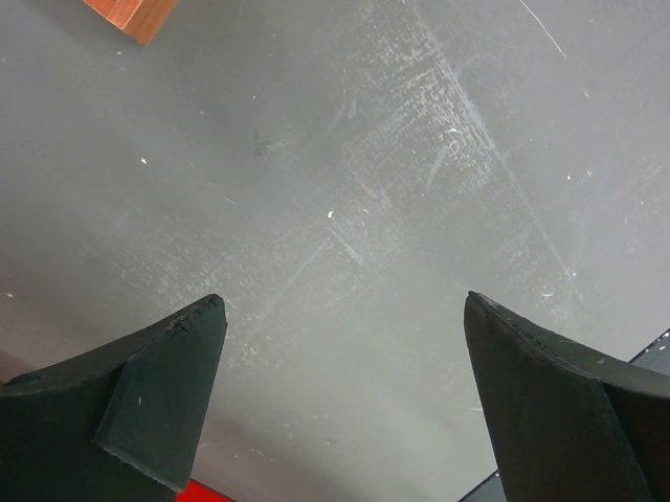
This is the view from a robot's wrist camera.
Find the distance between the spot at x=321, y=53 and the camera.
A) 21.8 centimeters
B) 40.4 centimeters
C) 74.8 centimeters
A
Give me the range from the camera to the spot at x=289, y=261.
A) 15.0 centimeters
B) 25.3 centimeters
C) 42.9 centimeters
B
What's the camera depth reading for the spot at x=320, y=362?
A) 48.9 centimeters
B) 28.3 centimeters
B
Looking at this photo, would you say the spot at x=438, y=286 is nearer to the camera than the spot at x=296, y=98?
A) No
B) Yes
A
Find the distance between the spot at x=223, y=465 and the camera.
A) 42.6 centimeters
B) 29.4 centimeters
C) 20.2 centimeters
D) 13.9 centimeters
B
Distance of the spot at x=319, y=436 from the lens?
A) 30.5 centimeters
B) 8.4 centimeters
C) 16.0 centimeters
A
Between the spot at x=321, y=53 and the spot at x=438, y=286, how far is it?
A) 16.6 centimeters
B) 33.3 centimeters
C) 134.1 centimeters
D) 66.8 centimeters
A
